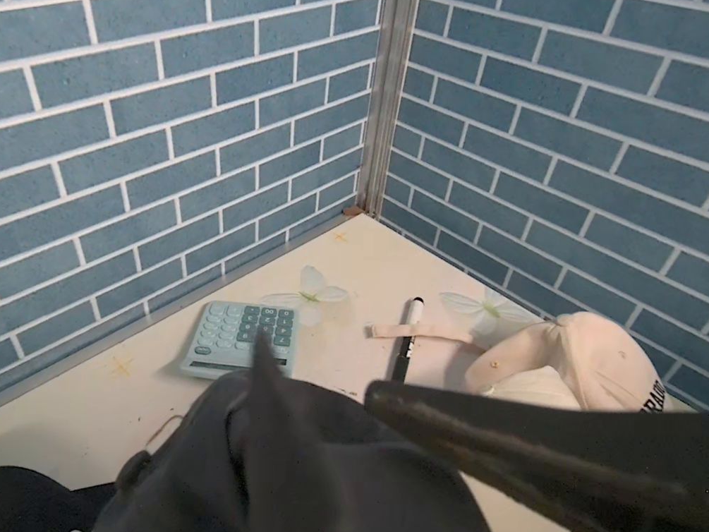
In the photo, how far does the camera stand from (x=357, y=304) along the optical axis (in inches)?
24.87

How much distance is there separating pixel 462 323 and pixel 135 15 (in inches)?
19.58

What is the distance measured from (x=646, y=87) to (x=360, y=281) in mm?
372

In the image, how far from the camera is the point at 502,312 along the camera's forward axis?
2.191 feet

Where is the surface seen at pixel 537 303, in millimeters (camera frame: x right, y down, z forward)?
(255, 54, 734)

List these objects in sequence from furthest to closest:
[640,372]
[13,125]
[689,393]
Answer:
[689,393]
[640,372]
[13,125]

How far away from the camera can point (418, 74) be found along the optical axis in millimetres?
713

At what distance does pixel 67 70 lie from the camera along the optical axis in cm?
39.4

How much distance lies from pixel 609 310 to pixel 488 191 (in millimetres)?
210

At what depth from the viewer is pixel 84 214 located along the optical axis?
467 mm

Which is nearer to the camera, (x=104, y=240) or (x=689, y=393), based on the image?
(x=104, y=240)

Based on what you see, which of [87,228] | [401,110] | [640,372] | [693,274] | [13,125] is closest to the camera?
[13,125]

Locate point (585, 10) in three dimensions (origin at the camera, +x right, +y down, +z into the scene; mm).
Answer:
(240, -256, 565)

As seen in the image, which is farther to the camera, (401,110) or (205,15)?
(401,110)

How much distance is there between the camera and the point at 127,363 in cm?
50.0

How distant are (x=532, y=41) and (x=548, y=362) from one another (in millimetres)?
350

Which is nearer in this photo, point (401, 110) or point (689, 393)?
point (689, 393)

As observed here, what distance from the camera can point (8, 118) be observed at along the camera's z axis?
0.37 meters

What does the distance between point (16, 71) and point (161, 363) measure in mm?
302

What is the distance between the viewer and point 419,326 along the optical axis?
612mm

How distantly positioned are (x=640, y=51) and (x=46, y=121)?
594mm

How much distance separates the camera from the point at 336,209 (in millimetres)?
830

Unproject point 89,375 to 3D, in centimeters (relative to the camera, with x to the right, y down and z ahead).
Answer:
(-29.2, 11.3, 47.8)
